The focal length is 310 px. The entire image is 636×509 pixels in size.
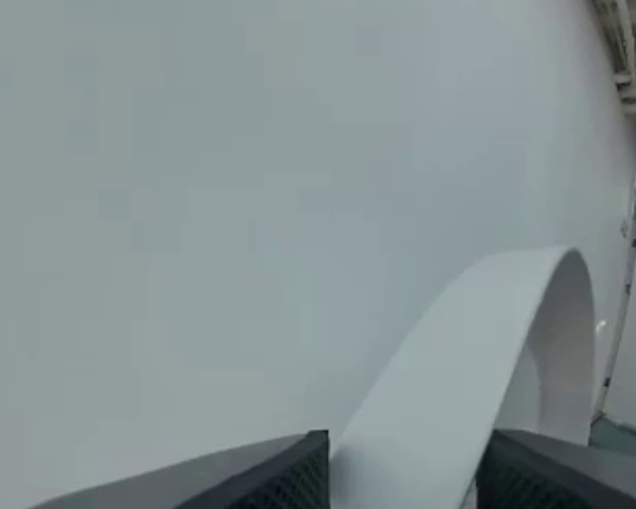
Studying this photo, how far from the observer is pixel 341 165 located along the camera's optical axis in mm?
382

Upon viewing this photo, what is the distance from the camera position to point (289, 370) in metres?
0.366

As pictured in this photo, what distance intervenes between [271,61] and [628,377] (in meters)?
3.352

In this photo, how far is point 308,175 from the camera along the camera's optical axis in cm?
36.1

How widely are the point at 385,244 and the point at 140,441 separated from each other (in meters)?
0.373

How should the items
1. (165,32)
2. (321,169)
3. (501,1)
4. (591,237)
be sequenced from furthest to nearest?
(591,237), (501,1), (321,169), (165,32)

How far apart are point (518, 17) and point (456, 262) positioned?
67.3cm

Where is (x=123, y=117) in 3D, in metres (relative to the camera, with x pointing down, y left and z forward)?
(-0.123, 0.179, 0.267)

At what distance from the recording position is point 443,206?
0.481 metres

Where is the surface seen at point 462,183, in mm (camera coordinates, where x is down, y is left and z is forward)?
(-129, -246, 503)

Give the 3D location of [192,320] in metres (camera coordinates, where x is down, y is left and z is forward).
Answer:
(0.064, 0.127, 0.312)

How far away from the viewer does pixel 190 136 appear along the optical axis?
0.298m

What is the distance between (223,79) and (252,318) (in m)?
0.248

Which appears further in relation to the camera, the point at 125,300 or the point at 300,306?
the point at 300,306

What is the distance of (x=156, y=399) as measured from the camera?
0.294 meters

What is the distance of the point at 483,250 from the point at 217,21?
0.547 m

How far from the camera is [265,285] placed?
346 mm

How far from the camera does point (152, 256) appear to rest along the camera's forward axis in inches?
11.51

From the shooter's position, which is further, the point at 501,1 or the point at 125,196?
the point at 501,1

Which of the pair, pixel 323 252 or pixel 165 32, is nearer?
pixel 165 32

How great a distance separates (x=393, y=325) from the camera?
0.440 meters

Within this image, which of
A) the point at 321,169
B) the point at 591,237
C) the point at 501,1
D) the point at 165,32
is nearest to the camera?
the point at 165,32

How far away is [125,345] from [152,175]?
158 millimetres
